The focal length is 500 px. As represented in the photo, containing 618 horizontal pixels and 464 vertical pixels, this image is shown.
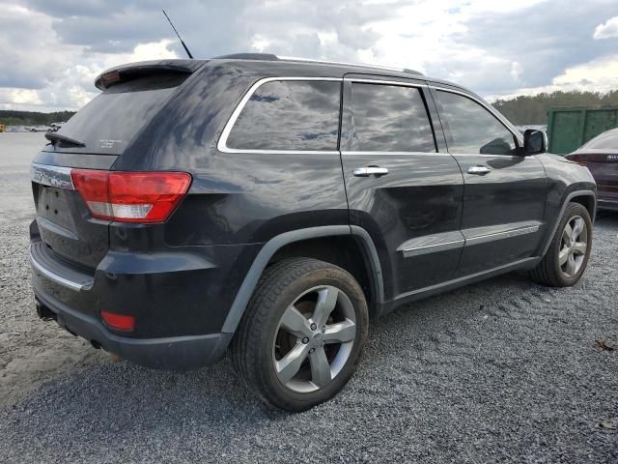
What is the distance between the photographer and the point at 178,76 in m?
2.51

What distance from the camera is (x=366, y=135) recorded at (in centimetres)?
297

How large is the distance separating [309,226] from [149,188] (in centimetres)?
81

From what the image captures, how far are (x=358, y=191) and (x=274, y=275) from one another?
2.20 feet

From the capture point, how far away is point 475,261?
3627 mm

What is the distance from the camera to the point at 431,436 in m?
2.44

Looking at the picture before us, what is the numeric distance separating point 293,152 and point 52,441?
1.87 metres

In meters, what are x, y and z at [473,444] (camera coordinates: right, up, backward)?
(0.78, -1.01, -2.38)

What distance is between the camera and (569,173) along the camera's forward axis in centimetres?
441

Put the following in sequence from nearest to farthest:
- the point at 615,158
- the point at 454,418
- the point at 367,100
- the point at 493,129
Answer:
the point at 454,418
the point at 367,100
the point at 493,129
the point at 615,158

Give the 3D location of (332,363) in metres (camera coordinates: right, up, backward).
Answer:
(0.13, -0.74, -2.82)

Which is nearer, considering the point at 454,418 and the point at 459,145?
the point at 454,418

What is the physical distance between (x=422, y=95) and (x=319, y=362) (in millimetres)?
1910

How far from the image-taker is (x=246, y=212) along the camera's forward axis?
2320 millimetres

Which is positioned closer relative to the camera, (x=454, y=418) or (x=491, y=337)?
(x=454, y=418)

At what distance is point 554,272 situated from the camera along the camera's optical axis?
4457mm

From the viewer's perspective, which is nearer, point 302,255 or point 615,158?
point 302,255

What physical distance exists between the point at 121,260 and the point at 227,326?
57cm

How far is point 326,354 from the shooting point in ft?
9.50

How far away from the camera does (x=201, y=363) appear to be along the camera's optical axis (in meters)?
2.38

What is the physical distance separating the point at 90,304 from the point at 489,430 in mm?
2017

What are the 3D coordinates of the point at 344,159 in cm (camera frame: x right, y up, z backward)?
(19, 40, -277)

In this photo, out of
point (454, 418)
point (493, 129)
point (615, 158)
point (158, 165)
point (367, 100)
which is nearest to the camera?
point (158, 165)
